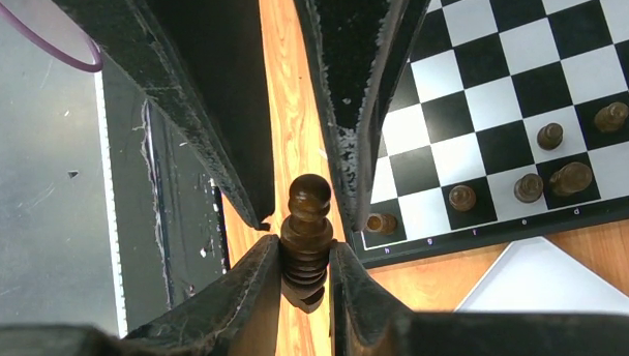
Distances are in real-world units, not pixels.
Between pixel (x=447, y=275) and pixel (x=332, y=76), the distance is 10.8 inches.
Between pixel (x=227, y=140) and pixel (x=486, y=77), the one that lies farther from the camera is pixel (x=486, y=77).
Of pixel (x=332, y=76) and pixel (x=84, y=154), the one in front from the camera's view is pixel (x=332, y=76).
Looking through the camera, pixel (x=130, y=160) is about 17.5 inches away.
In this image, the depth of pixel (x=447, y=275) is roughly 12.6 inches.
The actual distance between pixel (x=130, y=160) and pixel (x=227, y=140) is close to 15.0 inches.
Pixel (x=269, y=243) sits 5.3 inches from the camera.
